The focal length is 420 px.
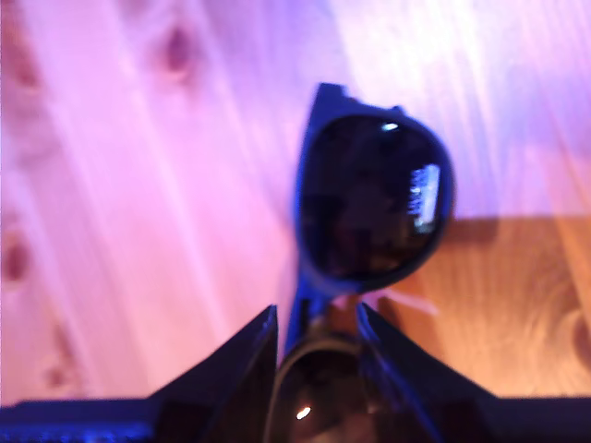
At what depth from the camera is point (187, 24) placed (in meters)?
0.164

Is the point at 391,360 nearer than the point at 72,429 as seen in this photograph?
No

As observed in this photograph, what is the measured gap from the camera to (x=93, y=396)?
229 millimetres

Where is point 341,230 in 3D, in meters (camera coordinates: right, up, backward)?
(0.012, -0.001, -0.131)

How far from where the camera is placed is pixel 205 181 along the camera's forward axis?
174 mm

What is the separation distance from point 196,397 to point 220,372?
0.038ft

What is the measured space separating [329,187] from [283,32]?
62mm

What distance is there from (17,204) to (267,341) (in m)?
0.188

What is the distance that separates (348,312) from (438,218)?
0.169 feet

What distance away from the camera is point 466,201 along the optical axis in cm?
13.7

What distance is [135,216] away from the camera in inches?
7.60

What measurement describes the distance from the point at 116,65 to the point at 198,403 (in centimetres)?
16.1

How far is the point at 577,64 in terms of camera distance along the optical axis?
119 mm

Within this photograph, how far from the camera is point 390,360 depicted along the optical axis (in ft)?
0.309

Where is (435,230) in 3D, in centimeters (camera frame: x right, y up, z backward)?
(4.2, -0.1, -13.1)

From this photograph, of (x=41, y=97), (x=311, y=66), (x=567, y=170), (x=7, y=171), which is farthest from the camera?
(x=7, y=171)

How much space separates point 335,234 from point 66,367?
191 mm

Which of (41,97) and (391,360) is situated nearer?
(391,360)

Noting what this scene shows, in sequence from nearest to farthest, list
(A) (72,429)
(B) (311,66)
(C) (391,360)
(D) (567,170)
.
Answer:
(A) (72,429), (C) (391,360), (D) (567,170), (B) (311,66)

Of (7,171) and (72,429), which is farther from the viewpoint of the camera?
(7,171)

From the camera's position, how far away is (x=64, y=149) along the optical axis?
0.203 meters

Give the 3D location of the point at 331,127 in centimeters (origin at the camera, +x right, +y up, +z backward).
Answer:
(0.9, 3.0, -12.8)

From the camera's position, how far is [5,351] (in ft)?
0.839
